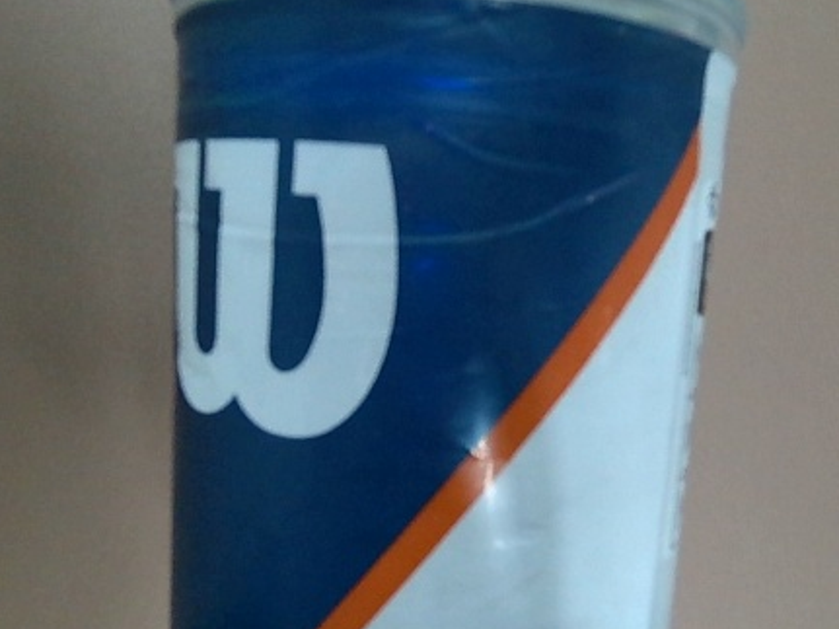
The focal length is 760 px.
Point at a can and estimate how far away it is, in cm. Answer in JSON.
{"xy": [450, 127], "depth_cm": 7.6}
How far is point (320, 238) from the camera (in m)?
0.08
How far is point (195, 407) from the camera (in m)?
0.09
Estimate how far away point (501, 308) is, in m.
0.08
